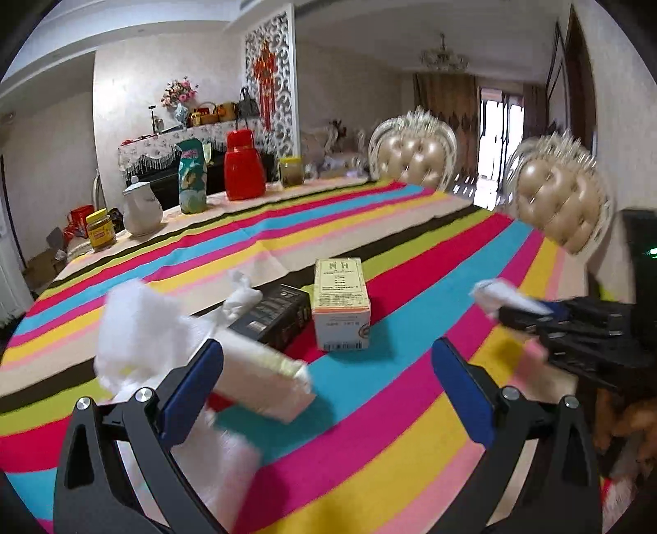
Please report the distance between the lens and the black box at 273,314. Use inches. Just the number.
9.2
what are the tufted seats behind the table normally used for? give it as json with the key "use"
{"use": "sitting on"}
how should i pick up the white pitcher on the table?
hold it firmly by the handle and keep it upright in case there's liquid inside.
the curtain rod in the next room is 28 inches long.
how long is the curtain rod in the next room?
28 inches
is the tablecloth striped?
yes, it has stripes in lots of bright colours.
